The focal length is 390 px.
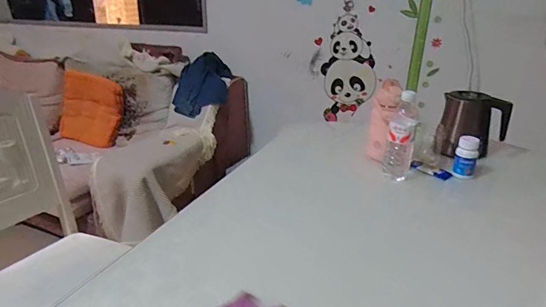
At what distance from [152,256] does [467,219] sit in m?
0.780

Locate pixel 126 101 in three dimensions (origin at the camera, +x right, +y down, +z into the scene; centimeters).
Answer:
(-83.4, -29.8, 221.1)

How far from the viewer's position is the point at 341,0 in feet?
6.169

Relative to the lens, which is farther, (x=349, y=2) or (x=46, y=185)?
(x=349, y=2)

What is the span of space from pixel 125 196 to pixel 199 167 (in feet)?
1.323

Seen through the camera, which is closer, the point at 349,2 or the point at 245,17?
the point at 349,2

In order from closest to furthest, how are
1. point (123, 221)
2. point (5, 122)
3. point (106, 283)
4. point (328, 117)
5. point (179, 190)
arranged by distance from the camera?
point (106, 283), point (5, 122), point (123, 221), point (179, 190), point (328, 117)

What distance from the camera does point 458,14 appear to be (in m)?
1.679

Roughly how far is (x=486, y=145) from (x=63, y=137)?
2.399m

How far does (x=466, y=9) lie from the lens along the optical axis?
165.2cm

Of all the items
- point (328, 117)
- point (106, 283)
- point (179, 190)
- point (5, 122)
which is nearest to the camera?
point (106, 283)

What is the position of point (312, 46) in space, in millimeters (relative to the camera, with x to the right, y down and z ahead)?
(207, -558, 2036)

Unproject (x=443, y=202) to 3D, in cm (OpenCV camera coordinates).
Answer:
(44.9, 13.0, 102.7)

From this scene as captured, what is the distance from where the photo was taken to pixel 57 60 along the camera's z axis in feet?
8.285

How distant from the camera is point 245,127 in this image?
232.9 centimetres

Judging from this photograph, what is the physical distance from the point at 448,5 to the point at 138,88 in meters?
1.644

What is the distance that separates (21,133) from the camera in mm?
1231

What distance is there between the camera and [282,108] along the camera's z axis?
2.171m

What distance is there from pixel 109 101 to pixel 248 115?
855 mm

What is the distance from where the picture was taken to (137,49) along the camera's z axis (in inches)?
92.23

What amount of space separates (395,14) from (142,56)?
4.640 feet

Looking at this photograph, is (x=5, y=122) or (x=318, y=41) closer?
(x=5, y=122)

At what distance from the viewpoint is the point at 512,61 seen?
5.215 ft
